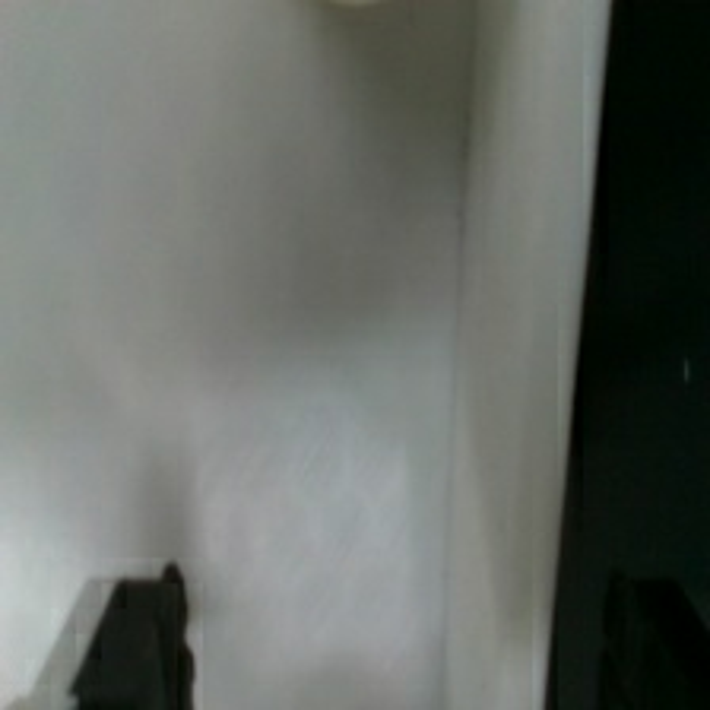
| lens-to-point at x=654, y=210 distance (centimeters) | 9.1 |
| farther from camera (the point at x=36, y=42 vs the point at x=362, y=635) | point at x=362, y=635 |
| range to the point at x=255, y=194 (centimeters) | 7.9 |
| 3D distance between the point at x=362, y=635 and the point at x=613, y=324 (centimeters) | 5.7 |
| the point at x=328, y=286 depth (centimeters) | 8.3 |
